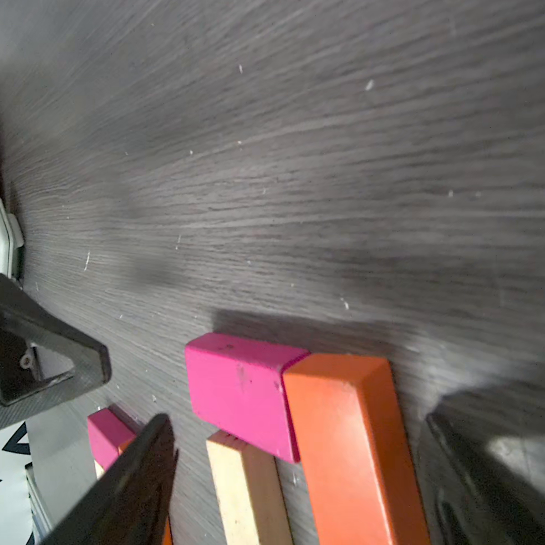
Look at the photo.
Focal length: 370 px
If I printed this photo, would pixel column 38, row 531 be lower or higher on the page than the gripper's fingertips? In the photo, pixel column 38, row 531 appears lower than the gripper's fingertips.
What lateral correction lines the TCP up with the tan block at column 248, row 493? My estimate is 2.1 centimetres left.
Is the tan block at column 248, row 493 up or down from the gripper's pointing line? Go down.
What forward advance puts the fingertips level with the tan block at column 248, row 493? Something like 1.5 centimetres.
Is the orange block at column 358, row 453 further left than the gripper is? No
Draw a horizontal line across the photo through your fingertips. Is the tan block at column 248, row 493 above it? No.
